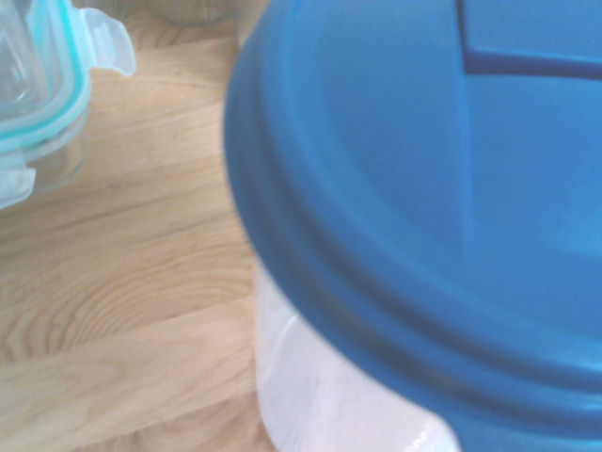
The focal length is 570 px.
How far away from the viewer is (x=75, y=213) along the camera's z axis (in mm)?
334

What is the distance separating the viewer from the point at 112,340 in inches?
11.76

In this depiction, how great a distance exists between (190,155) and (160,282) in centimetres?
8.9

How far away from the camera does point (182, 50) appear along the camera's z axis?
410 millimetres

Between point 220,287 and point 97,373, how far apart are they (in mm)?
76

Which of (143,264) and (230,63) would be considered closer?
(143,264)

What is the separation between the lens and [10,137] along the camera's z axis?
0.901ft

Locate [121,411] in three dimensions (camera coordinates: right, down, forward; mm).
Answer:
(-88, 94, 282)

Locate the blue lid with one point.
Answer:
(442, 199)

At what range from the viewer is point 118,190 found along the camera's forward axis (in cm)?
34.5

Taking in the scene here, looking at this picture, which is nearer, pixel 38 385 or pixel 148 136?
pixel 38 385

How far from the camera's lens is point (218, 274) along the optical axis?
32.4 centimetres

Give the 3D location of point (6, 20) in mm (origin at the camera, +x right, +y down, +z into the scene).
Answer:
(-157, -106, 304)

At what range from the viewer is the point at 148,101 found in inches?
15.08

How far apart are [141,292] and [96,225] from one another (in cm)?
5.1

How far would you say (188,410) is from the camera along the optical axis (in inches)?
11.22

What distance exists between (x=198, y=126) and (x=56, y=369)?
172 mm
